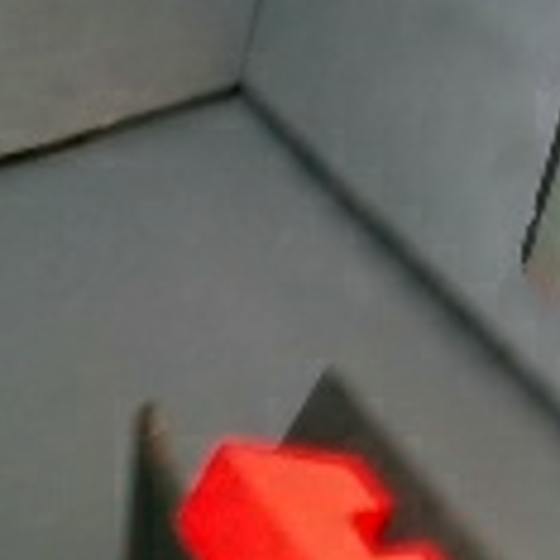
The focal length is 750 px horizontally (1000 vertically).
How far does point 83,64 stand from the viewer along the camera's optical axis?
451 mm

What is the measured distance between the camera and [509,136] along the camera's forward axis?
436 millimetres

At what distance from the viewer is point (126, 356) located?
363mm

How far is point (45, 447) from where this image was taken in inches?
12.75

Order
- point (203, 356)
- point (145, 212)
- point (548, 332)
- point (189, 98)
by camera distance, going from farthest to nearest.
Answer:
point (189, 98)
point (145, 212)
point (548, 332)
point (203, 356)

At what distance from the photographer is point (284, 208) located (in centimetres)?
46.1

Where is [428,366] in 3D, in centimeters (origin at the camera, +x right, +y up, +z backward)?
(8.0, -3.4, -40.3)

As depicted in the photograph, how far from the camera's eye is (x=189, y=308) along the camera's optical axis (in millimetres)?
392

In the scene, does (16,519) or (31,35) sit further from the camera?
(31,35)

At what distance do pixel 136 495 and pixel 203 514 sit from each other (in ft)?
0.14

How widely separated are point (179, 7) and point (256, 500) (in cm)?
33.3

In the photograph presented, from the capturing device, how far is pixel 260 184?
471 millimetres

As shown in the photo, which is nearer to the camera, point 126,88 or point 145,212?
point 145,212

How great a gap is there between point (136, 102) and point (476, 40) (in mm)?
216

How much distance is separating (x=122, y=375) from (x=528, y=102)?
261 mm

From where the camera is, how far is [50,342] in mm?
359

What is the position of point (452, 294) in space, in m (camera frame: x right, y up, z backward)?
(0.099, -0.006, -0.427)

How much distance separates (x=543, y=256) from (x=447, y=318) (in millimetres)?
311

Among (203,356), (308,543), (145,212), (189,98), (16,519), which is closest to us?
(308,543)

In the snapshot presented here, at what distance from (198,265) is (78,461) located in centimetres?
11.6

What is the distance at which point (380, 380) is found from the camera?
389 mm

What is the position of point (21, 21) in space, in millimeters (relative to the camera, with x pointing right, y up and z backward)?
(-147, 111, -429)

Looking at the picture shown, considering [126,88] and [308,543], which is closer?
[308,543]
